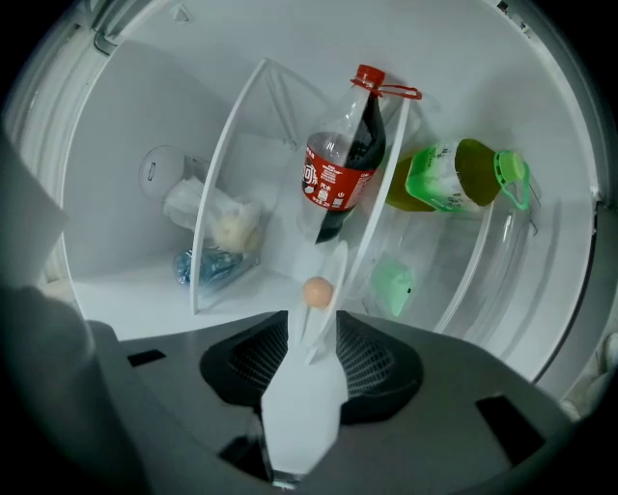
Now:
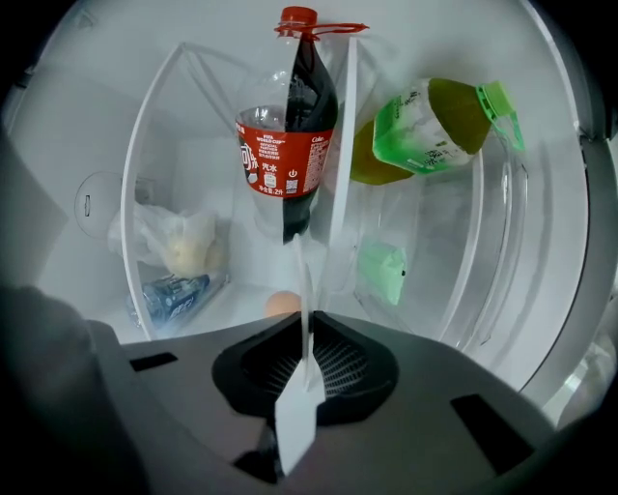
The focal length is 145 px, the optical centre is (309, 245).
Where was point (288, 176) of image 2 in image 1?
[337, 195]
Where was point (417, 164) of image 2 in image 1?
[439, 204]
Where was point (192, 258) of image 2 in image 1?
[239, 238]
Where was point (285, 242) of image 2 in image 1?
[317, 242]
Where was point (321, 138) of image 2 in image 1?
[367, 174]
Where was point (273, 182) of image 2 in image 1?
[325, 197]
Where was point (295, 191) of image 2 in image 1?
[339, 207]
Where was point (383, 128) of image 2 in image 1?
[417, 169]
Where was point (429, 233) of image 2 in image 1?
[442, 263]
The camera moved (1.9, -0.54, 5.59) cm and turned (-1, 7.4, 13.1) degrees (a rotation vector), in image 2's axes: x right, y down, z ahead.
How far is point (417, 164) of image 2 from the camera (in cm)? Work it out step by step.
In image 1: (439, 204)
Lens distortion: too large to triangulate
Estimated depth ≈ 16.1 cm
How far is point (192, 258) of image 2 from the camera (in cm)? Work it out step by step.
In image 1: (239, 238)
Lens distortion: too large to triangulate
Estimated depth ≈ 21.9 cm
